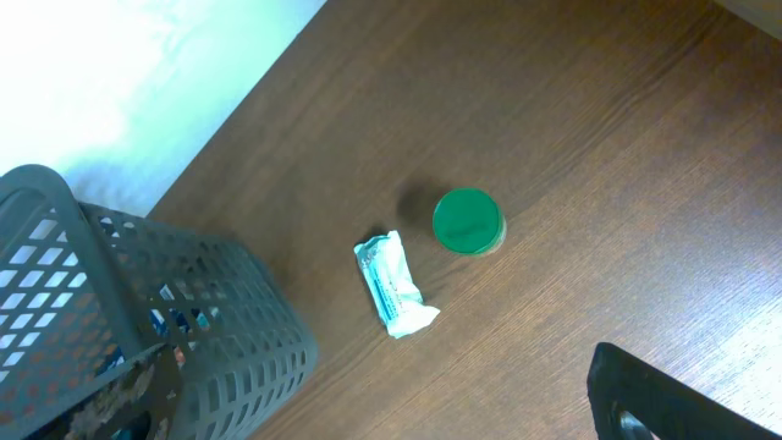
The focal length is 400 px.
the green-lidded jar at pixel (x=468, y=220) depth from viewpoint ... 15.3 inches
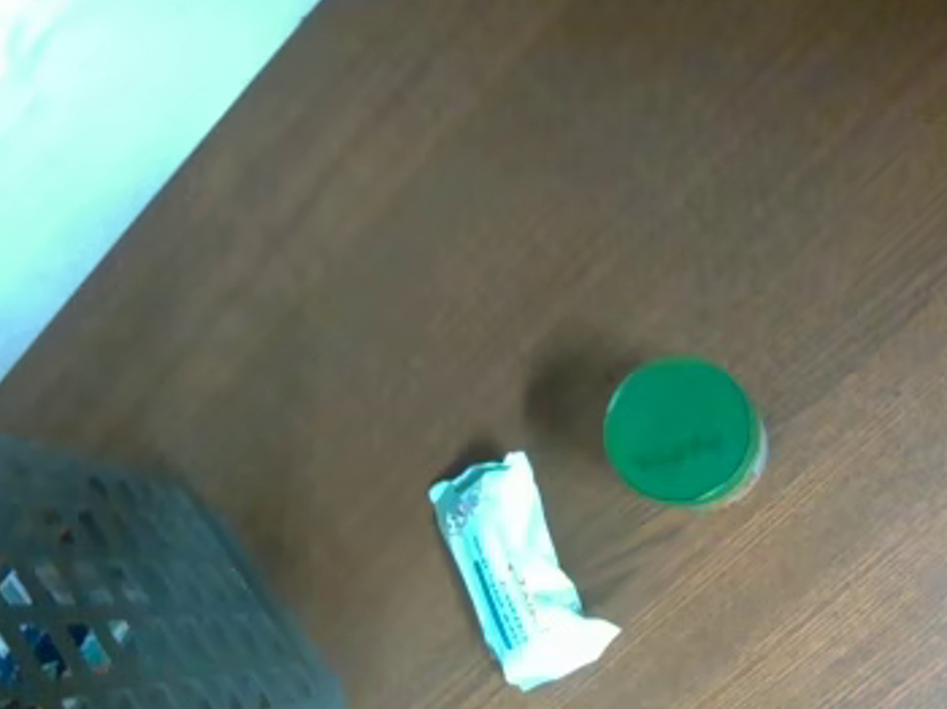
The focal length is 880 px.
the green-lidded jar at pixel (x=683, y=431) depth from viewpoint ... 15.3 inches
